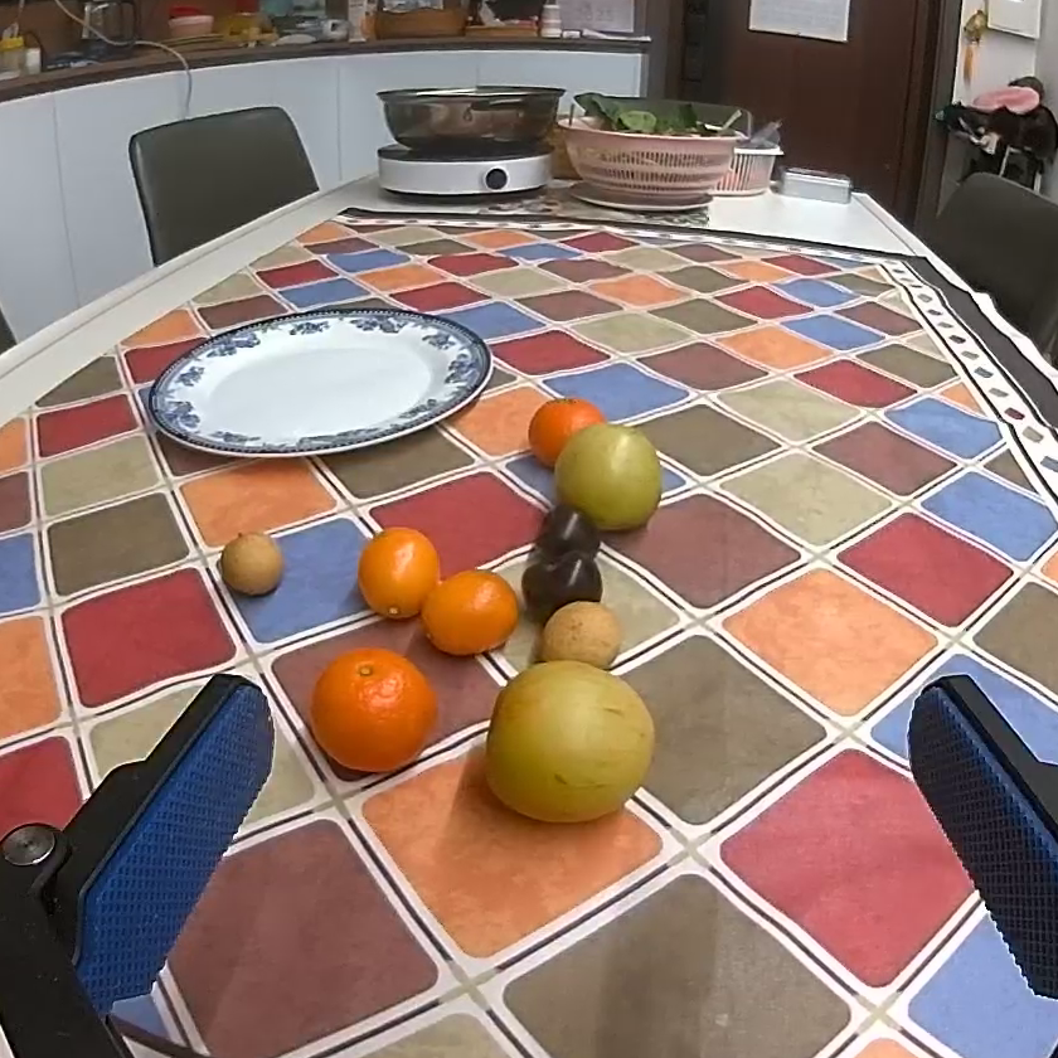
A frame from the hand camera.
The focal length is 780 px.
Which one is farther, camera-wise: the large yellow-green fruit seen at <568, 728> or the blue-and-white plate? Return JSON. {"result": "blue-and-white plate"}
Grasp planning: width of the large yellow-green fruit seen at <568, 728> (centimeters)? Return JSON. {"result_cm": 4.5}
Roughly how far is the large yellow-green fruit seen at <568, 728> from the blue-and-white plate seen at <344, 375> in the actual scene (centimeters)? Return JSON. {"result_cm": 34.3}
